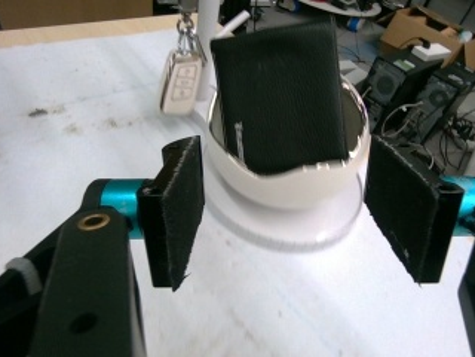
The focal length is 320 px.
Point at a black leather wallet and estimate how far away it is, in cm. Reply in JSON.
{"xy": [276, 63], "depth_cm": 24.2}
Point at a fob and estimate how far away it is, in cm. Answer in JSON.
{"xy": [184, 63], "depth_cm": 31.7}
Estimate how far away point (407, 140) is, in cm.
158.2
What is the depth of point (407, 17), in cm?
208.0
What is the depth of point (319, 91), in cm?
23.7
